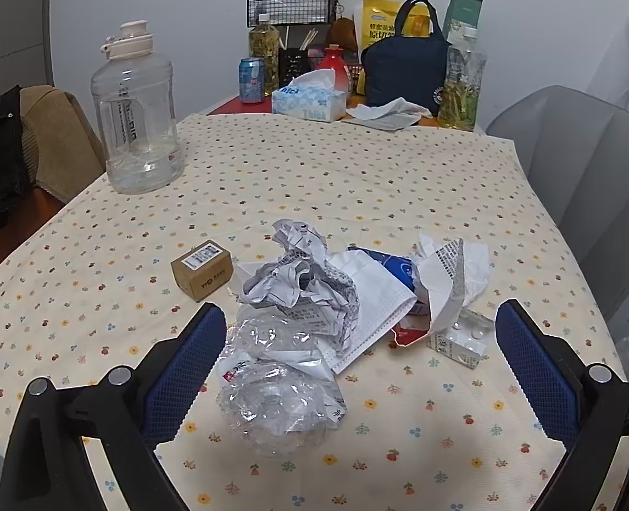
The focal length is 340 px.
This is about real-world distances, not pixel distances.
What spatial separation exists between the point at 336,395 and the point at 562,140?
0.701 meters

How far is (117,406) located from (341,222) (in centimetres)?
31.9

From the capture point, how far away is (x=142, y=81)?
0.338 meters

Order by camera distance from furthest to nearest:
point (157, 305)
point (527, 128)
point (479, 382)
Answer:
point (527, 128), point (157, 305), point (479, 382)

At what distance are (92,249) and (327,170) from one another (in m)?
0.326

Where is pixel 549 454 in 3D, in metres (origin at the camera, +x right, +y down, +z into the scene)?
(0.144, 0.139, 0.154)

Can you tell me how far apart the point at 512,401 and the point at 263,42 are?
0.905 metres

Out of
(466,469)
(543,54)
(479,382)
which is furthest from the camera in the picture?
(543,54)

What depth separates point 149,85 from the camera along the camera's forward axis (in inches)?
13.71

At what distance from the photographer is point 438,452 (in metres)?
0.172

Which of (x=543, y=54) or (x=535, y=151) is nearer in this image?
(x=535, y=151)

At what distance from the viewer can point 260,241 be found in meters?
0.339

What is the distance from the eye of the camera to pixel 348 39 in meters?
0.863

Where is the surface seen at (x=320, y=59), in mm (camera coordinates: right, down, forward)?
(4, -568, 868)

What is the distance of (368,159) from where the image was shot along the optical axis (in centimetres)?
49.9

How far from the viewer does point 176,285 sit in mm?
288

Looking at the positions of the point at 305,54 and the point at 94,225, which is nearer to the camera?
the point at 94,225

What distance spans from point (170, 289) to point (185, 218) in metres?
0.113

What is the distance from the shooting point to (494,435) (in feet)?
0.574

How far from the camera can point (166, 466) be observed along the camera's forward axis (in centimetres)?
16.5

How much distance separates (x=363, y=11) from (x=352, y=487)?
976mm

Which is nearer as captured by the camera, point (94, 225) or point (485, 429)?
point (485, 429)

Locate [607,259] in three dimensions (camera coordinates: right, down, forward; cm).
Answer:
(51.3, 2.7, 43.5)
